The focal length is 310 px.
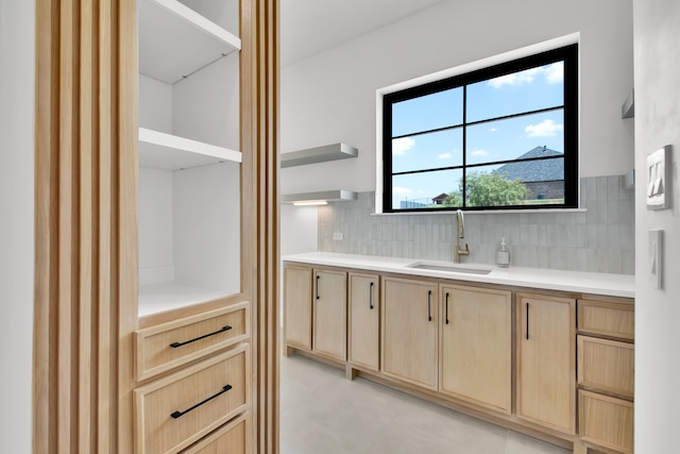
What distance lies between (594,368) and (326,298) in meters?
1.74

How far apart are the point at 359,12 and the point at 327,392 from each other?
10.3 feet

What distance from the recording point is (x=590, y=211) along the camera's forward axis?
200cm

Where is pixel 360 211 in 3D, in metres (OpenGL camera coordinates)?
(0.21, 0.16, -3.04)

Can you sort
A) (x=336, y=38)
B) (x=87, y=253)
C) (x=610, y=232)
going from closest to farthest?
(x=87, y=253) → (x=610, y=232) → (x=336, y=38)

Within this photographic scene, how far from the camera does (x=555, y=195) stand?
2.19m

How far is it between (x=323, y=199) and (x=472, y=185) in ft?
4.28

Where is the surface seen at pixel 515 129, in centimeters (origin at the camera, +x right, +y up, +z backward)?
(135, 75, -235)

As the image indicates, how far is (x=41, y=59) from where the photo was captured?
25.9 inches

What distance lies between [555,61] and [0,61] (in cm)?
286

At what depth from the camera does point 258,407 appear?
114 centimetres

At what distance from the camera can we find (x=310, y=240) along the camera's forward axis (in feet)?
11.4

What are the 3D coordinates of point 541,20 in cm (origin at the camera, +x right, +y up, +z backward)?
(141, 145, -215)

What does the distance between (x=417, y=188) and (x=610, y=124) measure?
1377 millimetres

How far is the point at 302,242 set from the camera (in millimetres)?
3553

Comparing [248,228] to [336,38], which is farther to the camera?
[336,38]

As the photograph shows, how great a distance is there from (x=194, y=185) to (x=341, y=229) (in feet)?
6.70

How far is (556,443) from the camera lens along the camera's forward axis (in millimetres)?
1752

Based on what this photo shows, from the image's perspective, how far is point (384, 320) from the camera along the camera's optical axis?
2.28 meters

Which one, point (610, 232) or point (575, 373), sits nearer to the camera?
point (575, 373)

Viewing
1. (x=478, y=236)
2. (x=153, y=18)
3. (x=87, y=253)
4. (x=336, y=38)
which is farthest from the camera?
(x=336, y=38)

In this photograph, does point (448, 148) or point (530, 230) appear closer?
point (530, 230)

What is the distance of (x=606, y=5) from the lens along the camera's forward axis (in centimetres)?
194
